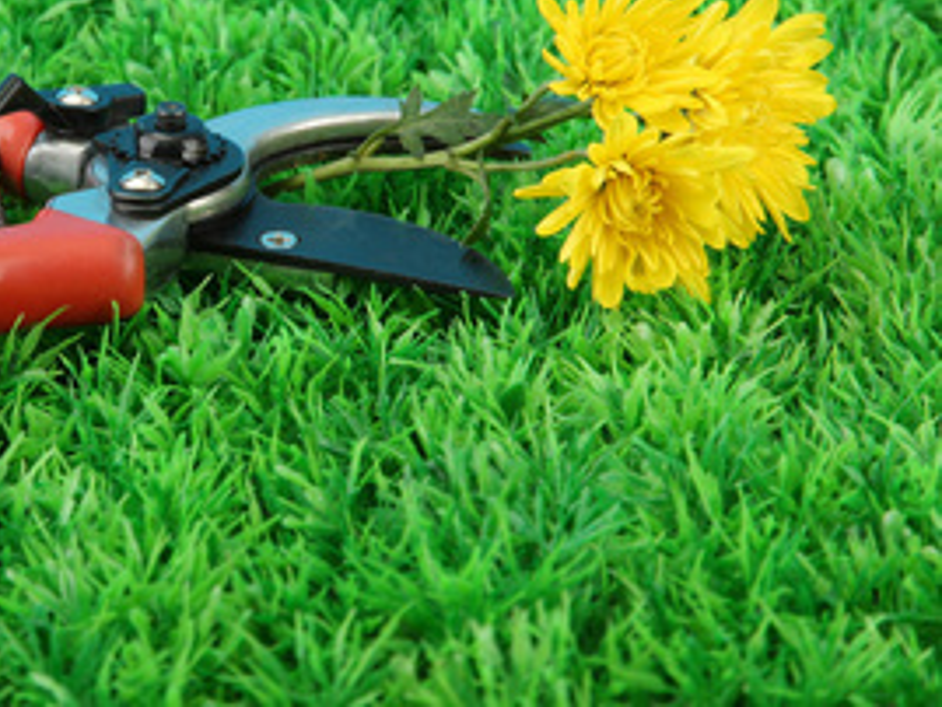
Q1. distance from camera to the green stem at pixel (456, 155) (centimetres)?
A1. 58

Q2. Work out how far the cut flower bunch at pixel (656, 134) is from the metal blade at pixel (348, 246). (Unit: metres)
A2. 0.07

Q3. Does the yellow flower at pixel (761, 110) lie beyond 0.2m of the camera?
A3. Yes

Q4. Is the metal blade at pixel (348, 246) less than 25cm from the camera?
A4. No

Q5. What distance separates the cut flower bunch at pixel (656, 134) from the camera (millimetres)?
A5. 532

